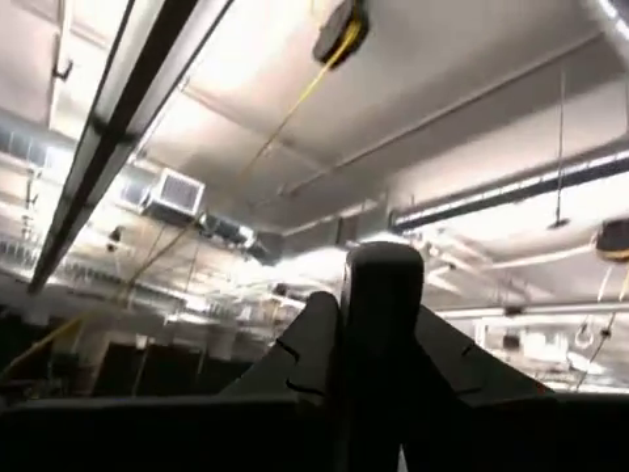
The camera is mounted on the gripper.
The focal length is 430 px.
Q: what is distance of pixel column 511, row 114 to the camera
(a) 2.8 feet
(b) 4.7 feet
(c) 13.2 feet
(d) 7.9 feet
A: b
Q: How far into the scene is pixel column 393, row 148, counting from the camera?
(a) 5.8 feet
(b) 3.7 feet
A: a
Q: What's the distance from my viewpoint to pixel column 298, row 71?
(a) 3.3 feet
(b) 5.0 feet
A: b
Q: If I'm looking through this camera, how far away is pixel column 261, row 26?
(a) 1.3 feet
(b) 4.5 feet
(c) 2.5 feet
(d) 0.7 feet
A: b
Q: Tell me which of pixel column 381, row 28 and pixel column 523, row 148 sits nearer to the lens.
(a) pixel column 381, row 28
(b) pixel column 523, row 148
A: a
